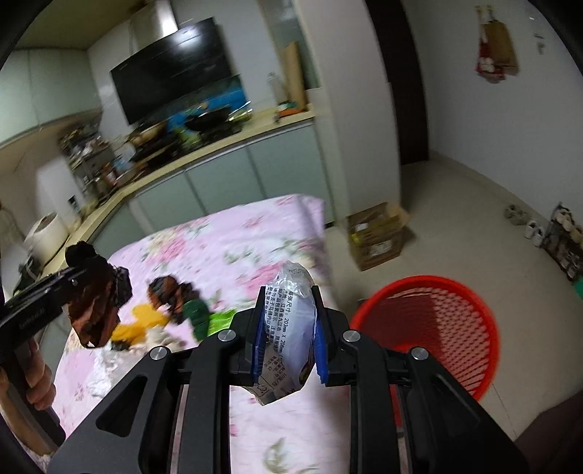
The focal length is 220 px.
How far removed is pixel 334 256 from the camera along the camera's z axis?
1281 millimetres

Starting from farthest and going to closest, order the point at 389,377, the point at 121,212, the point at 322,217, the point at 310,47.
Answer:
1. the point at 121,212
2. the point at 310,47
3. the point at 322,217
4. the point at 389,377

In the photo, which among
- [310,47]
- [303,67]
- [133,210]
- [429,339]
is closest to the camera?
[429,339]

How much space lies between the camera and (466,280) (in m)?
0.863

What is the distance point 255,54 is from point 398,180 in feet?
4.280

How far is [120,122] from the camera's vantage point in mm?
1189

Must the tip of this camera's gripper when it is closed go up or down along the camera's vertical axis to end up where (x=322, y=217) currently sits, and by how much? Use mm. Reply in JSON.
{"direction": "up", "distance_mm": 87}

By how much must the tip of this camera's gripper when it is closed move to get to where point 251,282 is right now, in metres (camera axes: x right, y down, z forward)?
(-0.059, 0.030, 0.209)

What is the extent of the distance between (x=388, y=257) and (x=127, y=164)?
186.7cm

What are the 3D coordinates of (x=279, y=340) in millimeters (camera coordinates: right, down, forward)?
(-4, 45, 92)

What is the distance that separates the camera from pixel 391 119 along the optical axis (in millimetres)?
859

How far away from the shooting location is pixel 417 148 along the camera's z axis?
6.147 feet

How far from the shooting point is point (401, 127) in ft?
5.686

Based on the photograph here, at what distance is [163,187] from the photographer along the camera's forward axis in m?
1.100

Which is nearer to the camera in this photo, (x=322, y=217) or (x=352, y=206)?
(x=322, y=217)

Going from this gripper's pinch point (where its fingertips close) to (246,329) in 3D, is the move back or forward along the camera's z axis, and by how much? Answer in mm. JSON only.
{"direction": "back", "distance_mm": 44}

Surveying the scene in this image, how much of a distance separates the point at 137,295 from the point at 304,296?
1.512 ft

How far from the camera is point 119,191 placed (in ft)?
3.627

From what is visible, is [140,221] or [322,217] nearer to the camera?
[322,217]

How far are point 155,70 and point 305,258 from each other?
162.8 cm

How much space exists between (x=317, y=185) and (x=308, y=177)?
0.079 meters

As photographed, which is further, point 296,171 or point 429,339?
point 296,171

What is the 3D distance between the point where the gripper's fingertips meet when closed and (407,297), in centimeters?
24.0

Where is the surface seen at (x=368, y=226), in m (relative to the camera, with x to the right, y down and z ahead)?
(0.384, -0.062, 1.041)

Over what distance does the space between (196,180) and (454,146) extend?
2170 millimetres

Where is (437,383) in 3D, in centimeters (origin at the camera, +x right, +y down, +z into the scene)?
(4.9, 4.8, 5.1)

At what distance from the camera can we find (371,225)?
1026 mm
